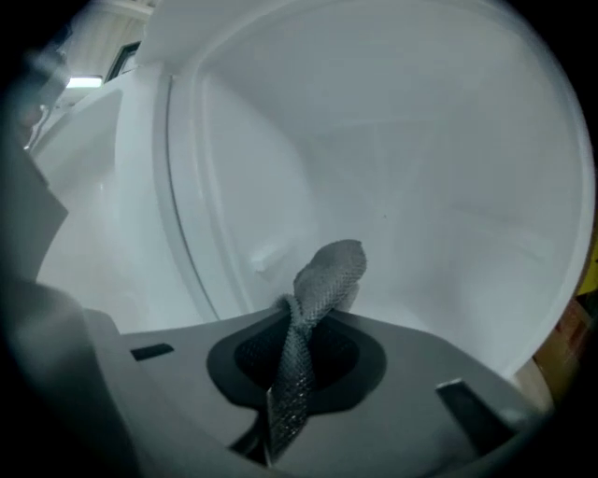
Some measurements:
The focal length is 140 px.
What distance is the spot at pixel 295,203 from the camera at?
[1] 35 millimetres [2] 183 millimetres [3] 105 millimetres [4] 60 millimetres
2
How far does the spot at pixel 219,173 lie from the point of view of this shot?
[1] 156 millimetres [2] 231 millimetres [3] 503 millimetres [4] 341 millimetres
1
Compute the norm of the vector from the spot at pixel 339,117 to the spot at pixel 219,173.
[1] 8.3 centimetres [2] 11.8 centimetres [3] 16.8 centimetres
3
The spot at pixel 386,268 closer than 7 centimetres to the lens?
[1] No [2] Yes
1
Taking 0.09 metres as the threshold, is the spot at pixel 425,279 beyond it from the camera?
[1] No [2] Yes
2
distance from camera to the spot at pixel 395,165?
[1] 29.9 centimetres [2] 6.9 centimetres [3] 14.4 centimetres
3
